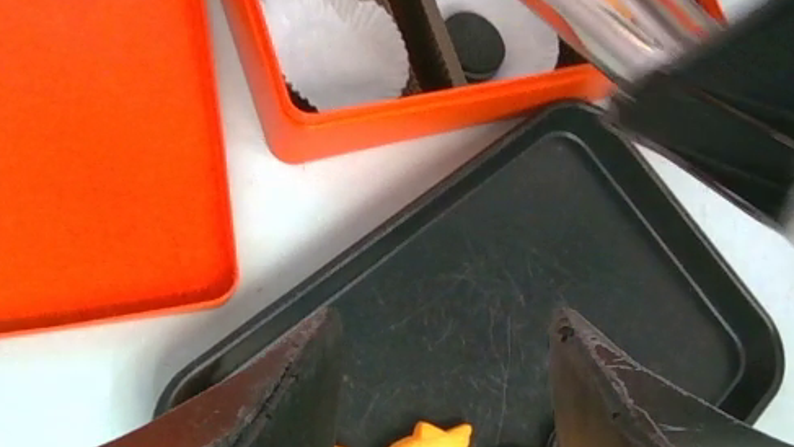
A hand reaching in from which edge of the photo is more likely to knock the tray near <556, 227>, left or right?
right

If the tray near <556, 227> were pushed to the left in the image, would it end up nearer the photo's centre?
yes

